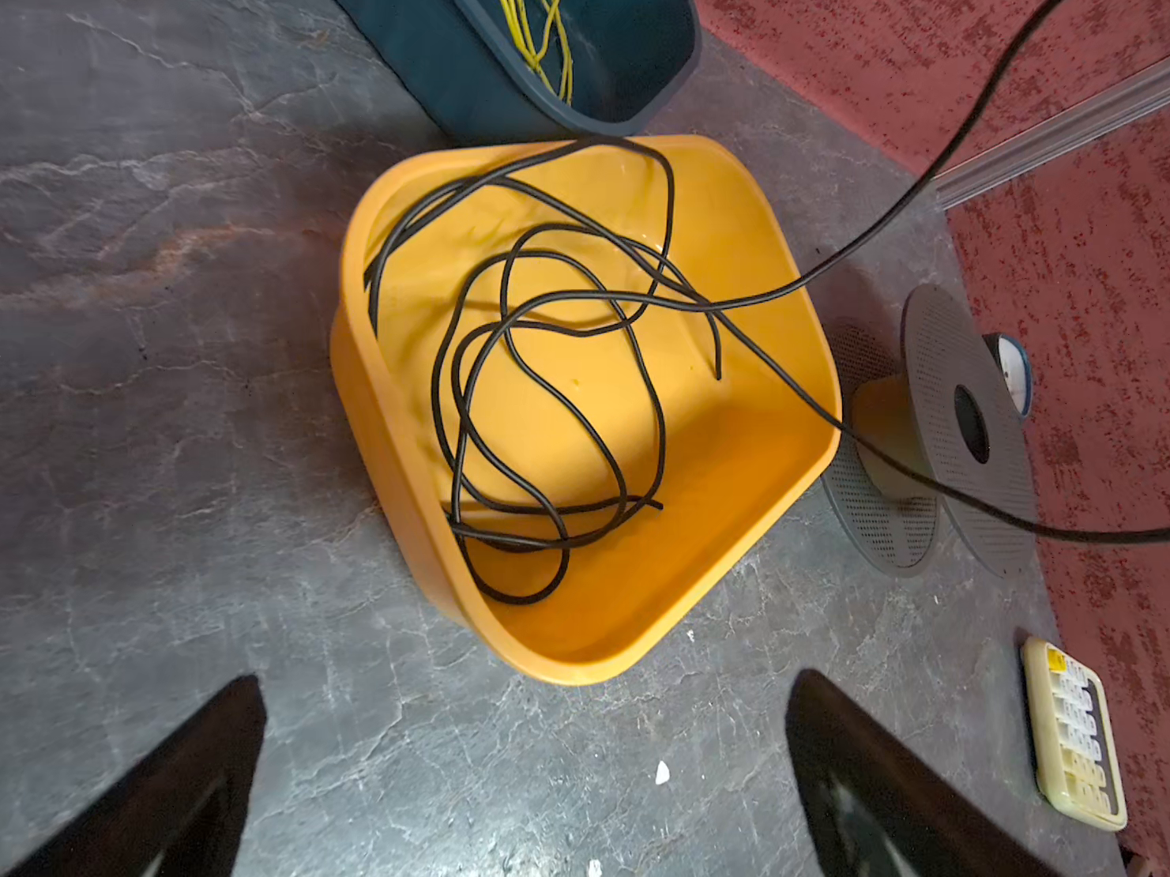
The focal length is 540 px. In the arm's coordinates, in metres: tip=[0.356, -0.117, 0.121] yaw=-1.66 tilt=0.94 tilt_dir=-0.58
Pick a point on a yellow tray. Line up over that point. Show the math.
Yellow tray: pixel (649, 572)
Spot straight below the gripper: (341, 654)
Offset right in the picture ≈ 0.096 m
Offset up in the picture ≈ 0.025 m
Picture right, in the arm's axes = (cos(yaw), sin(yaw)) = (cos(-1.66), sin(-1.66)) = (-0.089, -0.996)
Picture up, in the arm's axes = (-sin(yaw), cos(yaw)) = (0.996, -0.089)
Move = offset right × picture right + offset up × picture up = 0.096 × (-0.089, -0.996) + 0.025 × (0.996, -0.089) = (0.016, -0.098) m
Goal = tip + move = (0.356, -0.117) + (0.016, -0.098) = (0.372, -0.215) m
Distance to move = √(0.016² + (-0.098)²) = 0.099 m
Lined up to begin with (within 0.02 m)? 0.099 ≥ 0.02, so no
